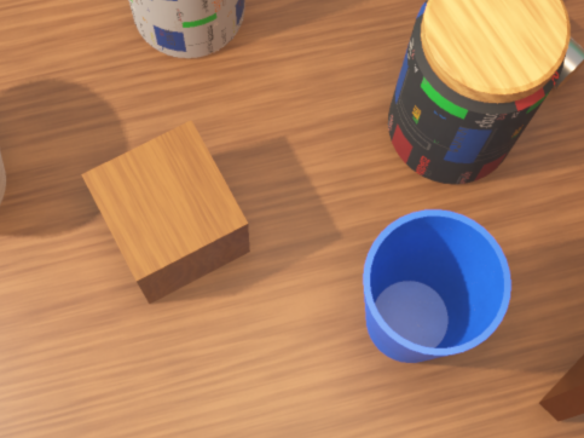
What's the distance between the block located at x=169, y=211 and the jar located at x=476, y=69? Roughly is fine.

Roughly 168 millimeters.

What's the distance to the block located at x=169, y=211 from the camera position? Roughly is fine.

Its depth is about 549 millimeters.

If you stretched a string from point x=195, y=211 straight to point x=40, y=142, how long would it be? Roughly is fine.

It's about 126 millimeters.

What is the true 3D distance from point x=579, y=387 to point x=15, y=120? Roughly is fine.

Just about 342 millimeters.

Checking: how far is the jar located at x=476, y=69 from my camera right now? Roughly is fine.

490 millimeters, roughly.

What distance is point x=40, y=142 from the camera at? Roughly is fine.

Depth: 623 millimeters.

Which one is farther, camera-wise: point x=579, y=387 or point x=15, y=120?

My answer is point x=15, y=120.

